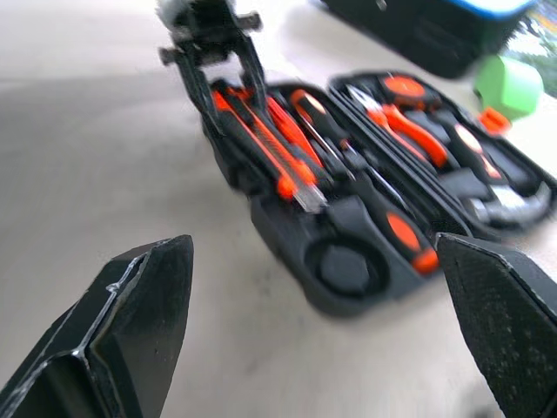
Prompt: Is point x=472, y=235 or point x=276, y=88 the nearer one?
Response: It's point x=472, y=235.

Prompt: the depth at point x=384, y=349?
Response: 20.4cm or so.

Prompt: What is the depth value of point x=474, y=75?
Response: The depth is 46.1cm.

